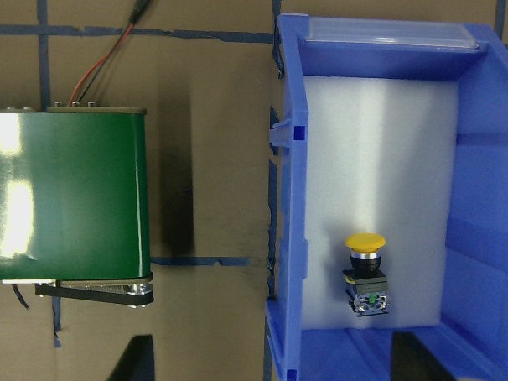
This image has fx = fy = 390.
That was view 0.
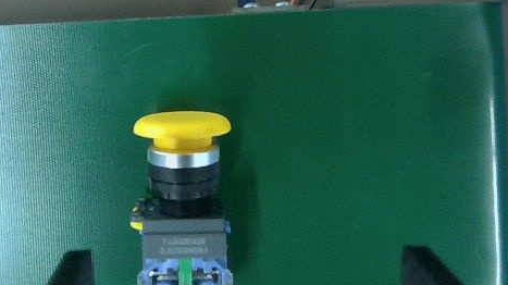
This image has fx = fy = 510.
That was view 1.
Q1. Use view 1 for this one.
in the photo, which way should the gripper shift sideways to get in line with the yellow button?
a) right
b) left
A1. b) left

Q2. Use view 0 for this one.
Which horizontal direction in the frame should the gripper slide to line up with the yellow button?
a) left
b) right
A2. b) right

